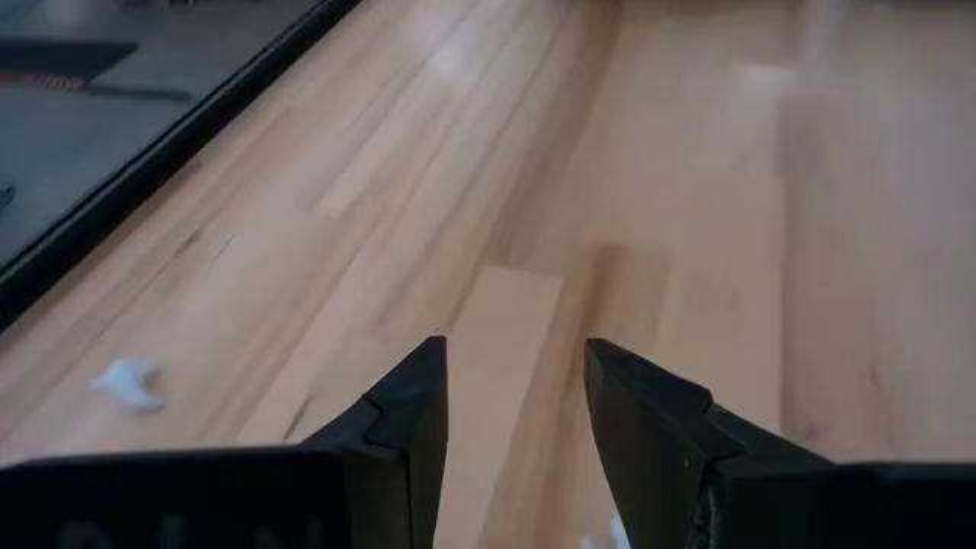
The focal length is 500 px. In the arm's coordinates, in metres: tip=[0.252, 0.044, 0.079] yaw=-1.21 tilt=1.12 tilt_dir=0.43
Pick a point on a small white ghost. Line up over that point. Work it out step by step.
Small white ghost: pixel (124, 382)
Spot straight below the gripper: (555, 508)
Error right in the picture: about -0.203 m
Error up in the picture: about 0.065 m
Picture right, in the arm's axes = (cos(yaw), sin(yaw)) = (cos(-1.21), sin(-1.21)) = (0.353, -0.936)
Picture up, in the arm's axes = (-sin(yaw), cos(yaw)) = (0.936, 0.353)
Move = error right * picture right + error up * picture up = -0.203 * (0.353, -0.936) + 0.065 * (0.936, 0.353) = (-0.011, 0.213) m
Target = tip + move = (0.252, 0.044) + (-0.011, 0.213) = (0.241, 0.257) m
Distance to move = sqrt((-0.011)^2 + 0.213^2) = 0.213 m
Lined up before moving (within 0.02 m)? 0.213 >= 0.02, so no
